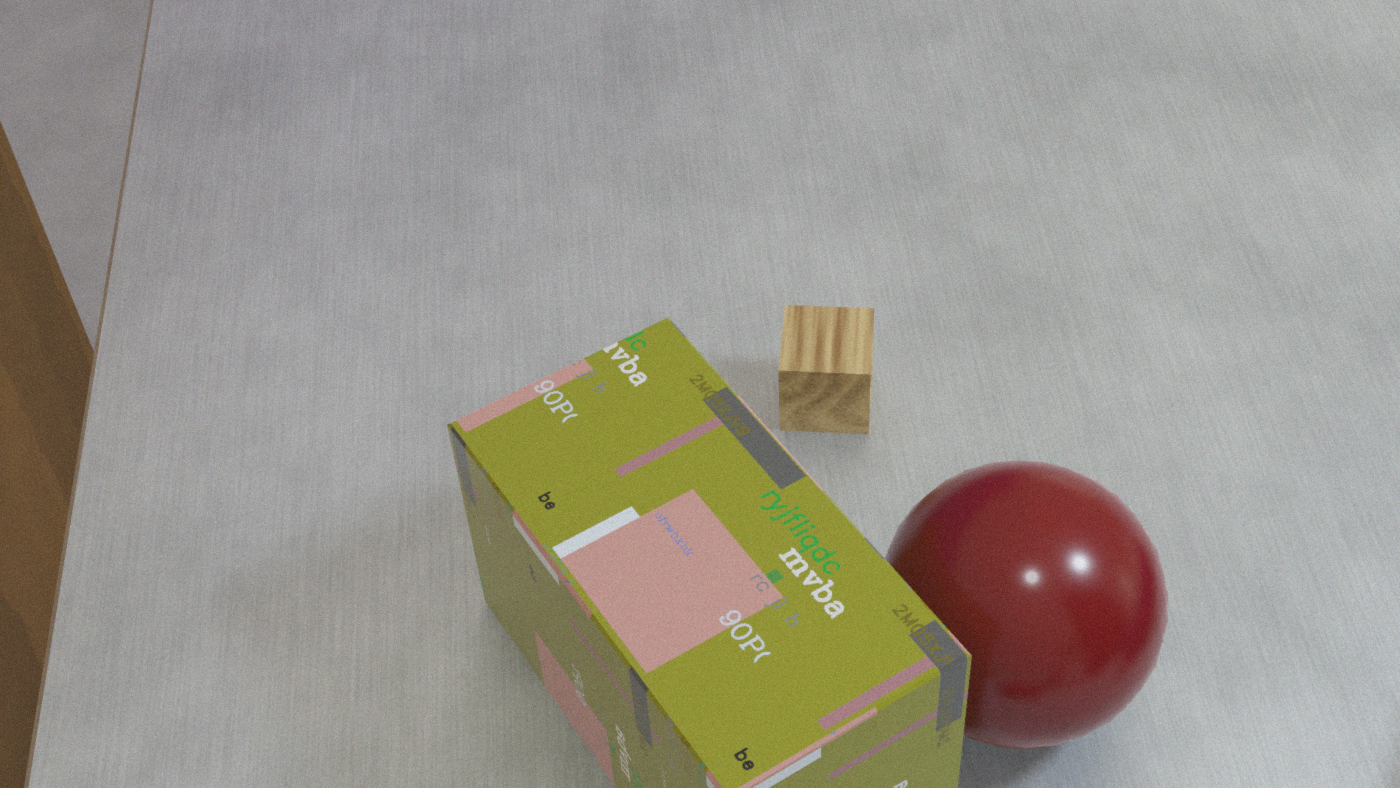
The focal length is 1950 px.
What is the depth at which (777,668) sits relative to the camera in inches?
16.80

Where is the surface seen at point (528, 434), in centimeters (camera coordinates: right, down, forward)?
(-4.2, 1.0, 47.5)

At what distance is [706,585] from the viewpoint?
44.3 centimetres

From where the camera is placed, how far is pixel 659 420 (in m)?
0.48

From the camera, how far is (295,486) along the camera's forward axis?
566 millimetres

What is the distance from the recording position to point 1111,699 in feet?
1.51

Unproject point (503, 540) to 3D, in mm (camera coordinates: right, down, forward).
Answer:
(-49, 36, 481)

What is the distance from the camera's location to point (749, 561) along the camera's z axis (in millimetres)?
447

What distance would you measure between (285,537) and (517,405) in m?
0.11

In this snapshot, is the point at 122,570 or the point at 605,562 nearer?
the point at 605,562

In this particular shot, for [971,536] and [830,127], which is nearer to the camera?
[971,536]

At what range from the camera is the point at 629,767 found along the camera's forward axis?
1.545ft

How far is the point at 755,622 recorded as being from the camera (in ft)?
1.43

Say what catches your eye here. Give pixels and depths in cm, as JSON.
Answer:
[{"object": "block", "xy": [826, 369], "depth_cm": 55.2}]

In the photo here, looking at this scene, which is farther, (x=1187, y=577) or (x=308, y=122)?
(x=308, y=122)

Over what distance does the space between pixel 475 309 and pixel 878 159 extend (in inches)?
5.71

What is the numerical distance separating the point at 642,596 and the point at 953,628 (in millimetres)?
74

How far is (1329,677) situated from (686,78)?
305mm
